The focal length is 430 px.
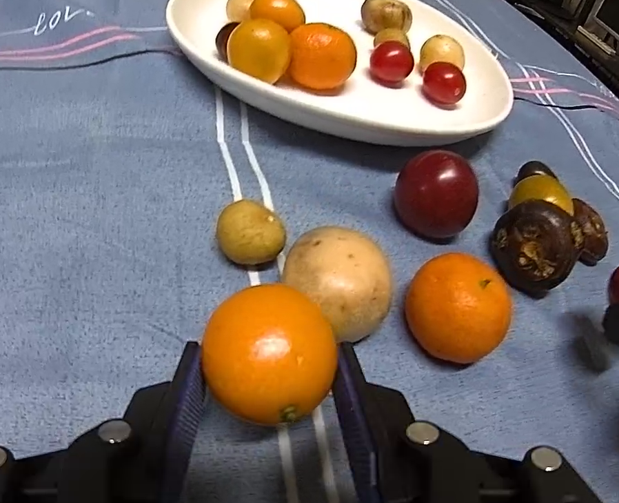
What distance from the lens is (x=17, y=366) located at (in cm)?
12.2

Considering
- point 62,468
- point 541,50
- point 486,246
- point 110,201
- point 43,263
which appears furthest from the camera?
point 541,50

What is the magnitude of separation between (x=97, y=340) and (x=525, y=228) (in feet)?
0.632

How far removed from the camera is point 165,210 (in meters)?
0.180

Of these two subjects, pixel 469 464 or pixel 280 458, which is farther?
pixel 280 458

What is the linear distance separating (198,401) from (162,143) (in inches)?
5.65

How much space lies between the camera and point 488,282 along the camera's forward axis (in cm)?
15.3

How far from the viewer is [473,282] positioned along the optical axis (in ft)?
0.494

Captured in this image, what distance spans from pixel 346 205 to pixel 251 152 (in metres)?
0.056

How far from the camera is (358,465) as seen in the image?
83 mm

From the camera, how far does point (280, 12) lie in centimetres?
23.9

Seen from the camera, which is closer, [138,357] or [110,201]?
[138,357]

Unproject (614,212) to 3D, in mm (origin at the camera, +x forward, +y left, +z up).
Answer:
(270, -242, 29)

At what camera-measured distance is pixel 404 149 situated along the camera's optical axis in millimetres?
244

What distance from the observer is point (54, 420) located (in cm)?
11.5

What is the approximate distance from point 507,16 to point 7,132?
0.598 meters

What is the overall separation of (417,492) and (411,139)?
0.181 metres

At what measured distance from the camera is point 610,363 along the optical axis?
18.2 centimetres

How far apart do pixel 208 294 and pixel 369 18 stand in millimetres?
279

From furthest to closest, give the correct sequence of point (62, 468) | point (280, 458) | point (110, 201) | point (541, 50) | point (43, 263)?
point (541, 50)
point (110, 201)
point (43, 263)
point (280, 458)
point (62, 468)

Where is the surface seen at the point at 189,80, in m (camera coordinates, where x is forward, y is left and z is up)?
(0.233, 0.070, 0.103)

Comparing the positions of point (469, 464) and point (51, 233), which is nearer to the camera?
point (469, 464)

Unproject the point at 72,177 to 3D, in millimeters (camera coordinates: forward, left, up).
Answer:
(178, 112, 35)
